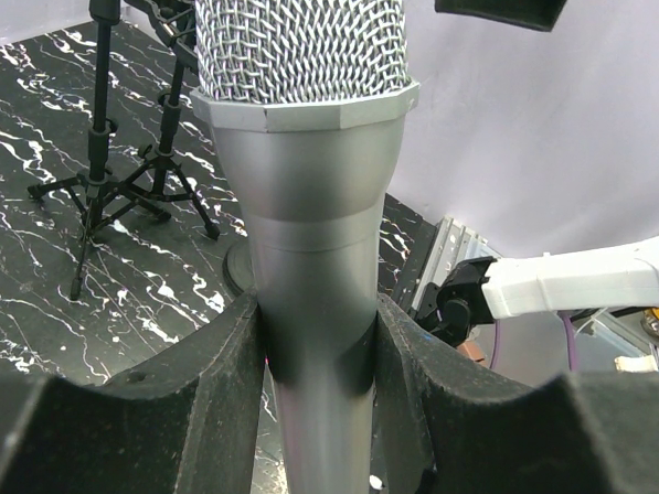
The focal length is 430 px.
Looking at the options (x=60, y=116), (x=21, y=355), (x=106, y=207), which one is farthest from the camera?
(x=60, y=116)

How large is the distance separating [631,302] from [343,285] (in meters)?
0.441

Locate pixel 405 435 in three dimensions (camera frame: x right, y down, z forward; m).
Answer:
(0.014, 0.036, 0.082)

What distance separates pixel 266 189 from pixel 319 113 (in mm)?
20

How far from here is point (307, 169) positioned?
8.5 centimetres

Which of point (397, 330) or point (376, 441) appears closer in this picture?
point (397, 330)

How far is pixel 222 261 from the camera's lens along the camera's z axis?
1.880ft

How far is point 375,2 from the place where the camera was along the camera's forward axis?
0.079 m

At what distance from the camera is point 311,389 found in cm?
11.9

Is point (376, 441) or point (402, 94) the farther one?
point (376, 441)

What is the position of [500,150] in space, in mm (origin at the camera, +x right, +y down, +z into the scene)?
(287, -162, 725)

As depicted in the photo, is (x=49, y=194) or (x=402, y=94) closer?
(x=402, y=94)

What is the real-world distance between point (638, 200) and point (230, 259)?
0.651m

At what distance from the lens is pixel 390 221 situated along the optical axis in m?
0.773

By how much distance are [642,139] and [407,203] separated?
0.386 meters

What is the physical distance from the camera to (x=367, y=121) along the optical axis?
0.269ft

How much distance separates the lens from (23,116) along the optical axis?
0.582 meters

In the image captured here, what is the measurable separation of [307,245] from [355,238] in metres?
0.011

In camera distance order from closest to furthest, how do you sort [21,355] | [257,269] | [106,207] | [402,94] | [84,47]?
1. [402,94]
2. [257,269]
3. [21,355]
4. [106,207]
5. [84,47]

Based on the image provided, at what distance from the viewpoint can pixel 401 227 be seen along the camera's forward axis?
776mm

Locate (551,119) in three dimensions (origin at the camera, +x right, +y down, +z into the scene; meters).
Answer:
(0.343, -0.197, 0.666)

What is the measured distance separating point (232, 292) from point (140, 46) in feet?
1.745

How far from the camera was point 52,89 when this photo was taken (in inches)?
24.88
